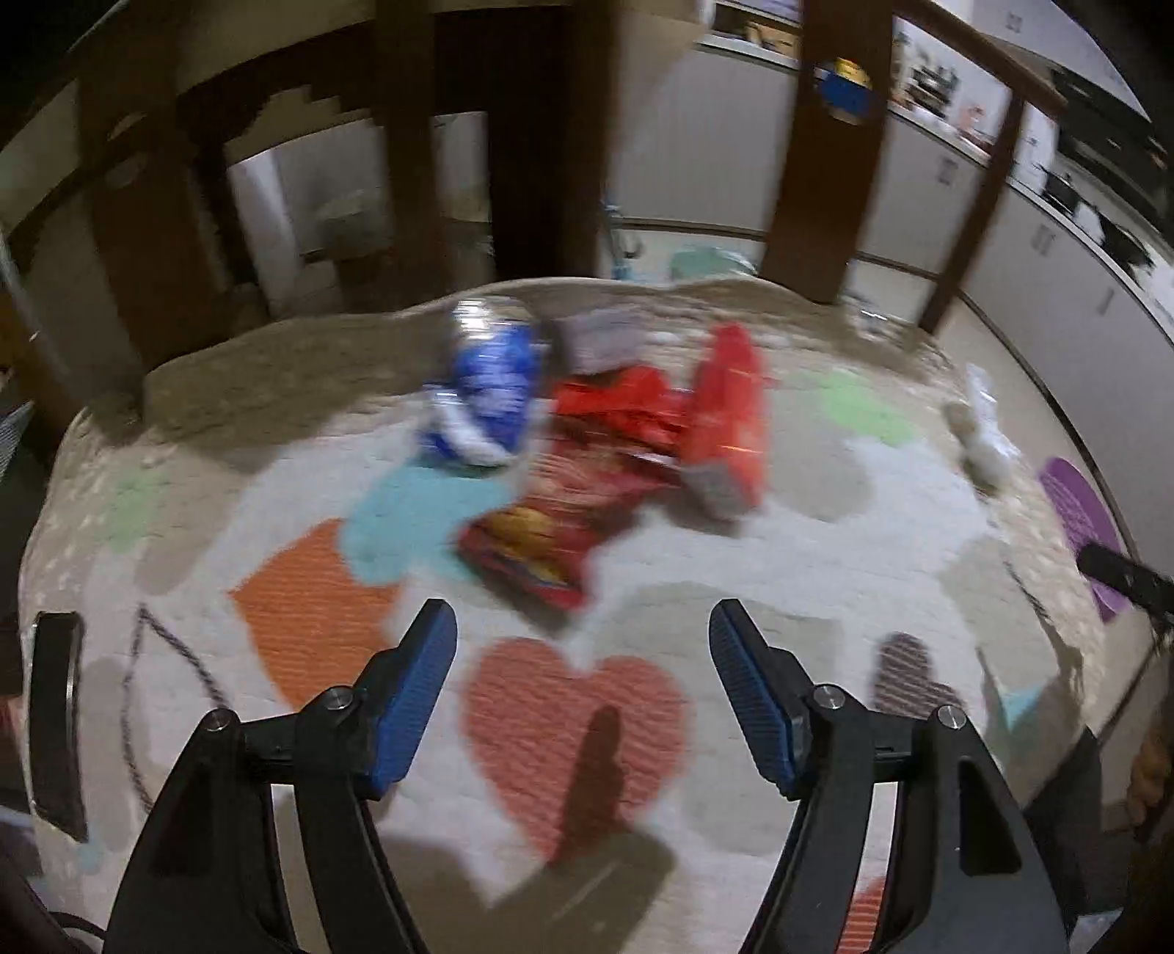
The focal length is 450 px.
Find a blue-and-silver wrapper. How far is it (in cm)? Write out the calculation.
Position in the image: (478, 422)
Edges: (451, 372), (535, 394)
Size in pixels = sqrt((535 - 451)**2 + (394 - 372)**2) = 87 px
Physical size ~ 4.6 cm
Distance from the camera = focal length * physical size / size in pixels = 450 * 4.6 / 87 = 23.8 cm
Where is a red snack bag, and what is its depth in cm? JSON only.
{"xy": [723, 445], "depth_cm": 19.2}
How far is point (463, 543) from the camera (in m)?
0.19
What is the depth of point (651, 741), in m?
0.15
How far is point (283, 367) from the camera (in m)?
0.23
